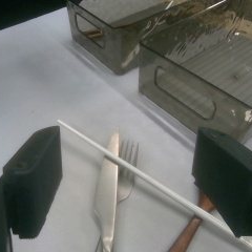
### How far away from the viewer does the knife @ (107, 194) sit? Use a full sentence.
Seen from the camera, the knife @ (107, 194) lies at a depth of 8.5 inches.

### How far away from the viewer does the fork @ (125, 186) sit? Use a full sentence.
Seen from the camera, the fork @ (125, 186) lies at a depth of 9.3 inches.

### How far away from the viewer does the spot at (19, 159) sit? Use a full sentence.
Seen from the camera, the spot at (19, 159) lies at a depth of 2.8 inches.

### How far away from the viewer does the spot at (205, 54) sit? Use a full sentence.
Seen from the camera, the spot at (205, 54) lies at a depth of 15.2 inches.

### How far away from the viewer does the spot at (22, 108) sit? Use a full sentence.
Seen from the camera, the spot at (22, 108) lies at a depth of 12.3 inches.

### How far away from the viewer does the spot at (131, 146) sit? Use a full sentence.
Seen from the camera, the spot at (131, 146) lies at a depth of 10.6 inches.

